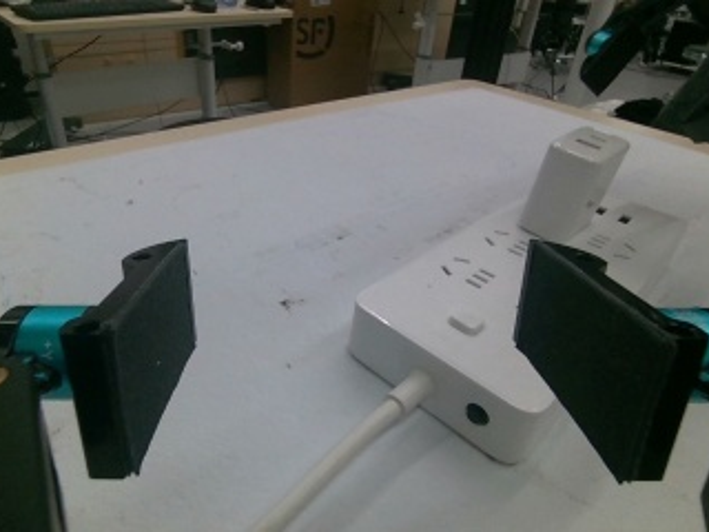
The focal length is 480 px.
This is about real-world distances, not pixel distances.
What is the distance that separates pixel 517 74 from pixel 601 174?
2.77 m

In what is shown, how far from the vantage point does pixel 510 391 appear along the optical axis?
0.18 meters

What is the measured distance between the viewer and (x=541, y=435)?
7.25 inches

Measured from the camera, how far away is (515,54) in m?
2.61

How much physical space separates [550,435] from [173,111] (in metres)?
2.38

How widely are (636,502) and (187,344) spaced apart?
17.1cm

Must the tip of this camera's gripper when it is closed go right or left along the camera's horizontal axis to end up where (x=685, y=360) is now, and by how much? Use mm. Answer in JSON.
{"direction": "right", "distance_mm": 46}

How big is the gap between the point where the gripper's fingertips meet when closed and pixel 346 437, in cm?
8.5

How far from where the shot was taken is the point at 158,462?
16.8 centimetres

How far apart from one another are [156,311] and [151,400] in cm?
1.5

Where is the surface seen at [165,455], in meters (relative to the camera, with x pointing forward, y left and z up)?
(0.171, 0.070, -0.070)

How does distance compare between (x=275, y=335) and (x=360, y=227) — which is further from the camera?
(x=360, y=227)

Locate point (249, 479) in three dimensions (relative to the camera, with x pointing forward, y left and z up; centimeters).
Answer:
(16.7, 3.7, -7.6)

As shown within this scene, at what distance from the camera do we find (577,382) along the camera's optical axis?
0.09 m

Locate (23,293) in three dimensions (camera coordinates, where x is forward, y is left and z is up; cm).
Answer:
(23.4, 17.2, -1.4)

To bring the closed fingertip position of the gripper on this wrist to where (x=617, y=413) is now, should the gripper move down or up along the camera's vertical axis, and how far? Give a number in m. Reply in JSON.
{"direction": "down", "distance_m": 0.022}

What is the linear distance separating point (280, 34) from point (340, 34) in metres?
0.33

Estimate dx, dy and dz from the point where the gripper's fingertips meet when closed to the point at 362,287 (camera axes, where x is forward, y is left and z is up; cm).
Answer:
(15.7, -0.4, -1.0)

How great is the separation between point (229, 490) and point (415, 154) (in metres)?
0.35

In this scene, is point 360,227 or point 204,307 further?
point 360,227

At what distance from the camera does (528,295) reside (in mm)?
114

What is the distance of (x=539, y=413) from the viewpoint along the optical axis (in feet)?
0.56

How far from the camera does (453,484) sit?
17.6 cm

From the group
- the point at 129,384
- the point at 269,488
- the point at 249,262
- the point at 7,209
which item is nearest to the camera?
the point at 129,384

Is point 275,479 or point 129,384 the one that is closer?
point 129,384

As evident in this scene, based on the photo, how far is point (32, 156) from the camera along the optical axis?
37.4cm

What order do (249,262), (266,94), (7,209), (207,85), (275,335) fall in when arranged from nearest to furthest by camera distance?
(275,335)
(249,262)
(7,209)
(207,85)
(266,94)
